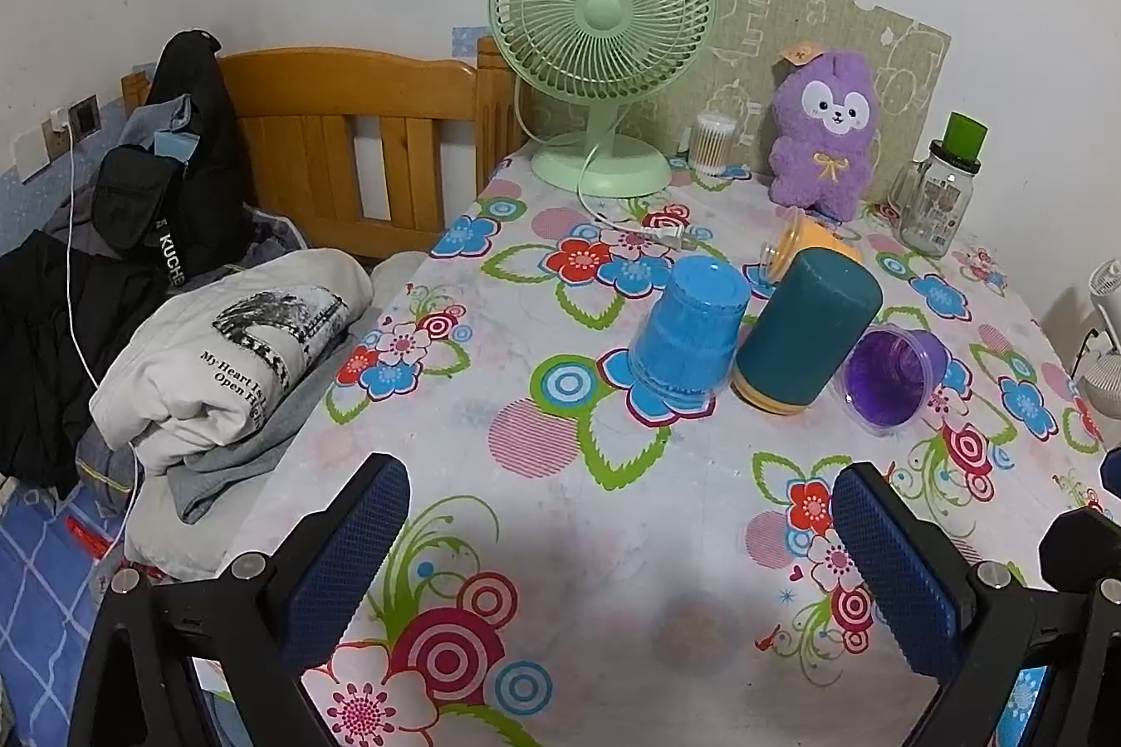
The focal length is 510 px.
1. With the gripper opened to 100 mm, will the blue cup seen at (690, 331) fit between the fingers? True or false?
true
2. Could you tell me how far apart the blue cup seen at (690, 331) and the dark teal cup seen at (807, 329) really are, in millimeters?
73 mm
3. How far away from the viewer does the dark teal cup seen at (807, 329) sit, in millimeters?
294 mm
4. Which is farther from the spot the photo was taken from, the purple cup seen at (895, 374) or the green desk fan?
the green desk fan
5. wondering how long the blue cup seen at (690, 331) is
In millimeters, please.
102 mm
